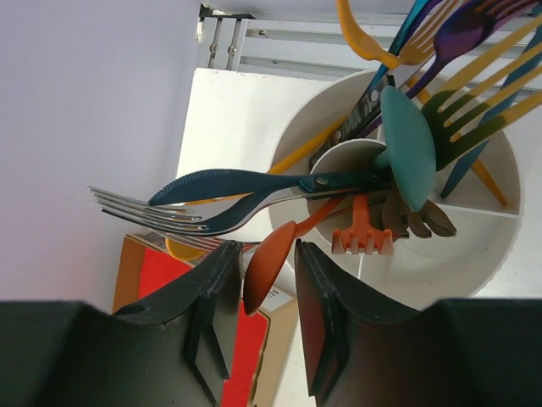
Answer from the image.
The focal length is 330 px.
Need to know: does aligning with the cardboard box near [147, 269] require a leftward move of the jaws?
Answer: yes
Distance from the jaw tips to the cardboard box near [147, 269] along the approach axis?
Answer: 12.0 centimetres
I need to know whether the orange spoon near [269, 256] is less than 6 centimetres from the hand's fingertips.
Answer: yes
